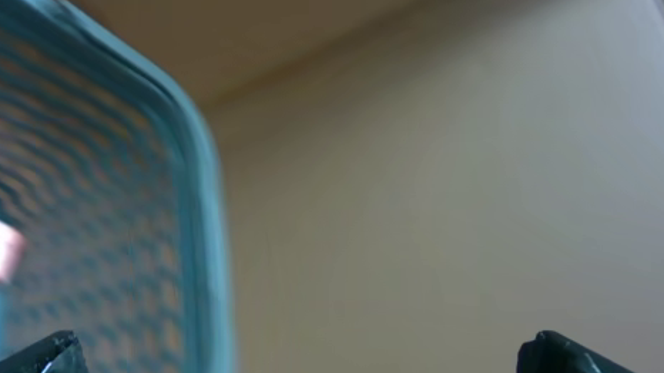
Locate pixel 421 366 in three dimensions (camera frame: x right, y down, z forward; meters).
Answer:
(0.116, 0.236, 0.606)

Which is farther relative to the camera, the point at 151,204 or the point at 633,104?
the point at 633,104

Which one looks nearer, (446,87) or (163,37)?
(163,37)

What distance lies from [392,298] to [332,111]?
31.7 centimetres

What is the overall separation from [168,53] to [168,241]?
27.4 cm

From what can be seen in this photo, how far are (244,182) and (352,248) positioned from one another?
0.243m

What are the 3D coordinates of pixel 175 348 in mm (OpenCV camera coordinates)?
(-128, 133, 371)

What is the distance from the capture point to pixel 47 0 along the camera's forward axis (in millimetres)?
304

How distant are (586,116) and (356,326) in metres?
0.418

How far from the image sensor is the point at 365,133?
742 mm

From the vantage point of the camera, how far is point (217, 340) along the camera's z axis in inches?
14.23

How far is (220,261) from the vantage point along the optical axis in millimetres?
392

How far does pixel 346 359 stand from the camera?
2.128 feet

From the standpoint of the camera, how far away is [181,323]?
0.378 metres

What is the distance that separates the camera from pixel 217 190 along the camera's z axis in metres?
0.419

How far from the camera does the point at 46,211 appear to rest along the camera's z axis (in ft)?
1.519

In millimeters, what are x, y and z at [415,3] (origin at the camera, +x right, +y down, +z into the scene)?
(111, -246, 629)

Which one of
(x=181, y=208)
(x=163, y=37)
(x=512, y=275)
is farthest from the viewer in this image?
(x=512, y=275)

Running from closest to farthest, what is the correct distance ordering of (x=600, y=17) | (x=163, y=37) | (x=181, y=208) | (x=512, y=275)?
(x=181, y=208)
(x=163, y=37)
(x=512, y=275)
(x=600, y=17)

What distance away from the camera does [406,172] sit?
2.280 feet

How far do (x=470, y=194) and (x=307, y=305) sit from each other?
289 mm

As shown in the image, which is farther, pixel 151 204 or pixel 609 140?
pixel 609 140

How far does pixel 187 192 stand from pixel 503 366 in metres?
0.430
